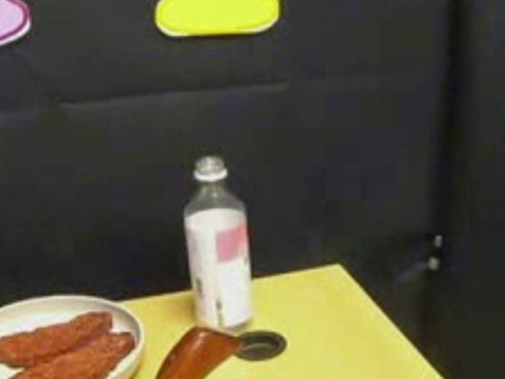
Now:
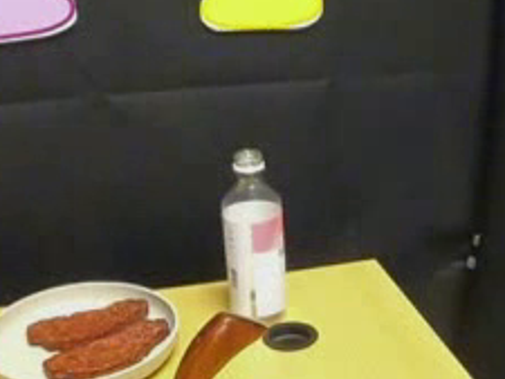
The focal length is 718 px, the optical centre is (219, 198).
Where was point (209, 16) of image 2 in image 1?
[165, 22]
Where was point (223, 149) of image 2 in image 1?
[184, 156]
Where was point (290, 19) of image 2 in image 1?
[247, 22]
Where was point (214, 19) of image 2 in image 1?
[169, 24]
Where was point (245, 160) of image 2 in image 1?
[207, 167]
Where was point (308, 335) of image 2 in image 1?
[277, 344]
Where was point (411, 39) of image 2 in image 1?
[370, 41]
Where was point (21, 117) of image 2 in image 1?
out of view
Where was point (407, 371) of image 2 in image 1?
[380, 377]
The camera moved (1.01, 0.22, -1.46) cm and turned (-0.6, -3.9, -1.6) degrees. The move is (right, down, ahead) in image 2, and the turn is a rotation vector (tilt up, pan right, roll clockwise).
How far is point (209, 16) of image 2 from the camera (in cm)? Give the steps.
In image 1: (165, 22)
Lens distortion: too large to triangulate
Depth by eye: about 85.3 cm
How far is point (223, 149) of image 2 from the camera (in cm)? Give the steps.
In image 1: (184, 156)
Lens distortion: too large to triangulate
Depth by eye: about 90.9 cm
